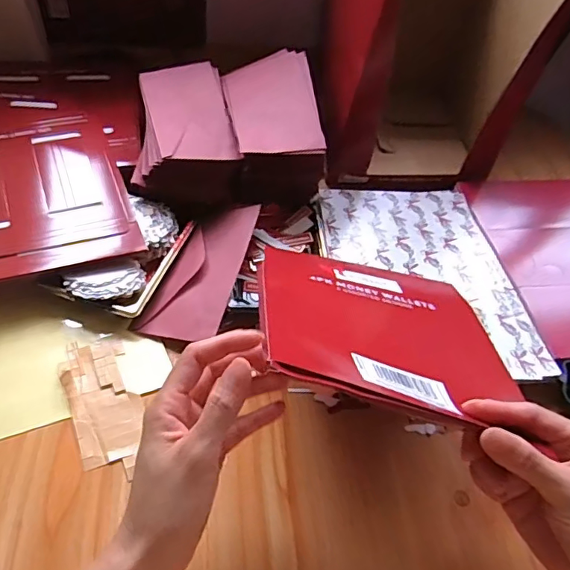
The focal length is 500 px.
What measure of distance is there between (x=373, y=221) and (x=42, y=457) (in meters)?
0.42

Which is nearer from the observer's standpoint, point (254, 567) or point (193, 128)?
point (254, 567)

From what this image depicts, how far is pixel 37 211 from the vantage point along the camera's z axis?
20.24 inches

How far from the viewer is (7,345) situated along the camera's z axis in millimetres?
450

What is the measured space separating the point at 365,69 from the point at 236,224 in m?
0.21

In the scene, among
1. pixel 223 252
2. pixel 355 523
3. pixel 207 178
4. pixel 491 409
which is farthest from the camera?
pixel 207 178

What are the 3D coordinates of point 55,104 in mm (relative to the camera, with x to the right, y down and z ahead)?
(-298, -232, 632)

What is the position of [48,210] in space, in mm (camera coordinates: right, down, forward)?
(-256, -80, 520)

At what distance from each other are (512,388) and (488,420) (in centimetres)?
6.3

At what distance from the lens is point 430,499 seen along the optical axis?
40.8 centimetres

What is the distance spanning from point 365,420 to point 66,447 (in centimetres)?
25.6

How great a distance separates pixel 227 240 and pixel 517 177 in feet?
1.39

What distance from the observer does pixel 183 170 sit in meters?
0.57

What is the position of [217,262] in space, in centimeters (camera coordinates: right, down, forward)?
(-7.2, -2.2, 51.4)

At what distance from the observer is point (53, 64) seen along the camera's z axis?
0.72 metres

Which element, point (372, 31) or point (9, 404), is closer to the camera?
point (9, 404)

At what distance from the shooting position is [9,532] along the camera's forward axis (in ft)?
1.11

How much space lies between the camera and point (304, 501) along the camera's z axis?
0.39m

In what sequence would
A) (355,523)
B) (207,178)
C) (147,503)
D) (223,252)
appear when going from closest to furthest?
(147,503), (355,523), (223,252), (207,178)

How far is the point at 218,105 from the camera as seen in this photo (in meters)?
0.61

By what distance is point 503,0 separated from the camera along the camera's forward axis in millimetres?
676

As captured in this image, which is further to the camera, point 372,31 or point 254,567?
point 372,31

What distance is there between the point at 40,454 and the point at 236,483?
16.3 centimetres
